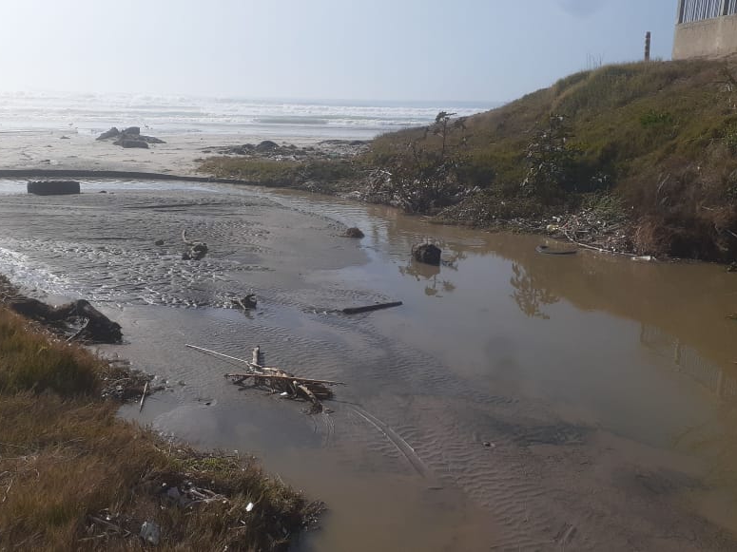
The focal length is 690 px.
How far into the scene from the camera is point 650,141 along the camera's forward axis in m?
19.1

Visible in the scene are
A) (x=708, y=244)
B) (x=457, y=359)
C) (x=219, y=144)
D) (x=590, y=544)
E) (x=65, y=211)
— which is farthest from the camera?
(x=219, y=144)

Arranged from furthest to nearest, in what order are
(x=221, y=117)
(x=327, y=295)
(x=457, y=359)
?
(x=221, y=117) > (x=327, y=295) > (x=457, y=359)

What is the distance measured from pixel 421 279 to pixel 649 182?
6.84 m

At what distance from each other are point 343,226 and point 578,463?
1152 centimetres

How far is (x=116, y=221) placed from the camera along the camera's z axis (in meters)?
16.3

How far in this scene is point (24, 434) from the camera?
532 cm

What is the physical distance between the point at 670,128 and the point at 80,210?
15915mm

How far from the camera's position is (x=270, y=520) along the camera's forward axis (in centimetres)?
498

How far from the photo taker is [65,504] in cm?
430

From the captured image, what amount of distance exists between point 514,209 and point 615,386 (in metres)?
10.9

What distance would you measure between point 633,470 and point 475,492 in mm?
1580

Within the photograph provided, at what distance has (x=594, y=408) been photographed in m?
7.66

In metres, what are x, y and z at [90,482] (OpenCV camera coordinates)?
(-1.91, 1.42, 4.64)

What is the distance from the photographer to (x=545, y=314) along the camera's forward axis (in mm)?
11224

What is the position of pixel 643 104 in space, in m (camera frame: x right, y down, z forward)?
(8.67, -5.45, 22.41)

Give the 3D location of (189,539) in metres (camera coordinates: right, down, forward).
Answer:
(-1.14, 1.68, 4.33)

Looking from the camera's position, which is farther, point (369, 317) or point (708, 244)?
point (708, 244)

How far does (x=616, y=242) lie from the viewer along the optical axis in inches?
619

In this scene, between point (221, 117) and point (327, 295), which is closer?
point (327, 295)

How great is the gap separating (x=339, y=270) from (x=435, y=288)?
190cm

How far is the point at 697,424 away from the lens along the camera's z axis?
746cm

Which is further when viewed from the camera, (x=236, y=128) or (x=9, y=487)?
(x=236, y=128)
